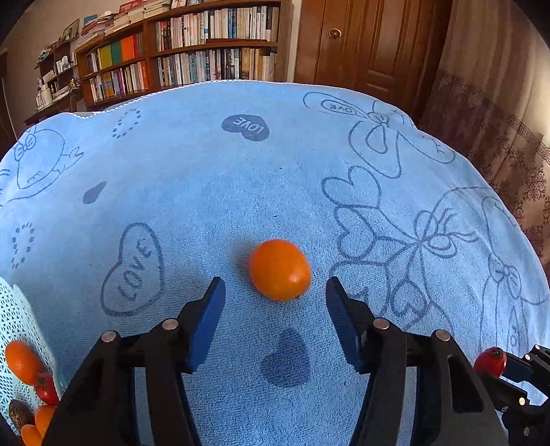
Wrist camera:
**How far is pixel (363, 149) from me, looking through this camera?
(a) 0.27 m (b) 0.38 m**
(a)

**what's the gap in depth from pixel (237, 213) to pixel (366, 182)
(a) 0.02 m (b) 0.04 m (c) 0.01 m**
(b)

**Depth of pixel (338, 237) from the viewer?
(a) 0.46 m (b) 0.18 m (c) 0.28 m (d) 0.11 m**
(b)

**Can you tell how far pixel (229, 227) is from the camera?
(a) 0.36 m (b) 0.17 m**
(b)

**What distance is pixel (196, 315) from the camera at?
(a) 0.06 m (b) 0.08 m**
(b)

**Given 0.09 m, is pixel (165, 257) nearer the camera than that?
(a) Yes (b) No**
(b)

